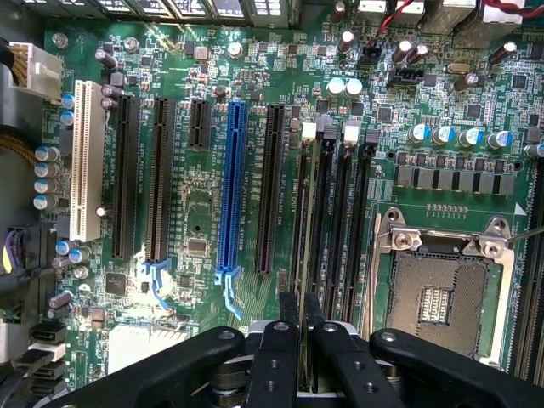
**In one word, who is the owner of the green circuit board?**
Unknown

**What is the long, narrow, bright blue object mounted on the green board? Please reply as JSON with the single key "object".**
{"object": "expansion slot"}

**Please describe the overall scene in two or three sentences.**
The photo looks onto a green computer motherboard populated with many small electronic components. A processor socket with a metal frame is on the right, and cables and metal casing appear around the edges. A black gripper reaches in from the bottom of the view.

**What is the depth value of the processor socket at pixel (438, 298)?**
About 7 in

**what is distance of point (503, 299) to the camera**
About 7 in

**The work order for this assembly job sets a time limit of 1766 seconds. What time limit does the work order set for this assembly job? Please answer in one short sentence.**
The time limit is 1766 seconds.

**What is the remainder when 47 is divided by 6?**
The remainder is 5.

